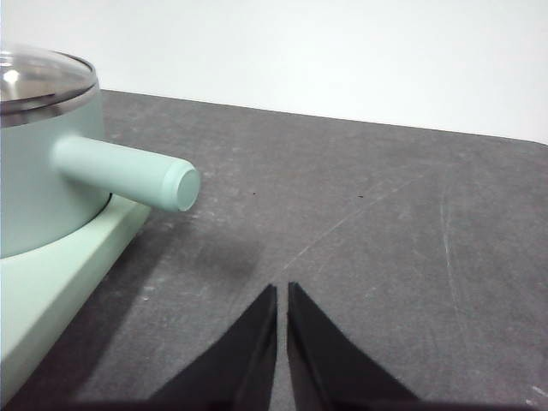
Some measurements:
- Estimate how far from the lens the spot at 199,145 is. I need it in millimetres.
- ~548mm.
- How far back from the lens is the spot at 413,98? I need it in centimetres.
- ~67.6cm.
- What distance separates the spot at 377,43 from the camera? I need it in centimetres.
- ~64.0cm.
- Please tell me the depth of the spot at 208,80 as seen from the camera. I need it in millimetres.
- ~703mm.
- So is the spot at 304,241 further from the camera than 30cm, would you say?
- Yes.
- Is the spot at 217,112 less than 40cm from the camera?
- No.
